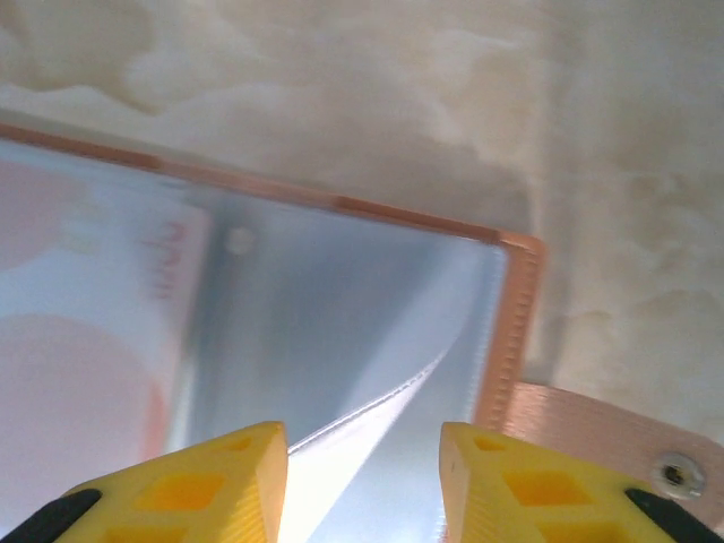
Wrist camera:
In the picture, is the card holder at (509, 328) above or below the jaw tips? above
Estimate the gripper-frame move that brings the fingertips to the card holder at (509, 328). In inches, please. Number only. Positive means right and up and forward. (1.5, 0.3, 1.3)
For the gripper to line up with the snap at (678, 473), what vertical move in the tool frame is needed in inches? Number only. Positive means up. -1.5
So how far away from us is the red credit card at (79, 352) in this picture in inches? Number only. 4.0
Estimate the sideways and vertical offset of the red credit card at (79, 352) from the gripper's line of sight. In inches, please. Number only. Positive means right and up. (-2.6, 0.5)
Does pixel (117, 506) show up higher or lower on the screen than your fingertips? lower
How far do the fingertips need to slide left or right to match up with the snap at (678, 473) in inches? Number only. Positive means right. 3.7
